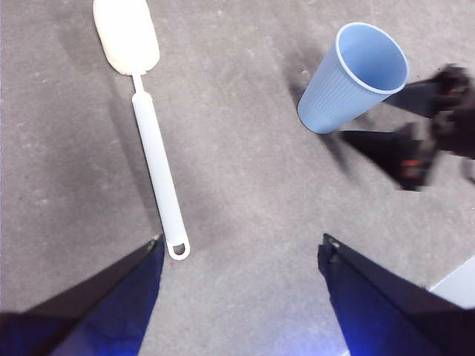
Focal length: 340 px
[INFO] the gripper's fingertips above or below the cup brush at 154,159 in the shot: below
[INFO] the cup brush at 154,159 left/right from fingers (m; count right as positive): -0.08
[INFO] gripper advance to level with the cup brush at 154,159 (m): 0.19
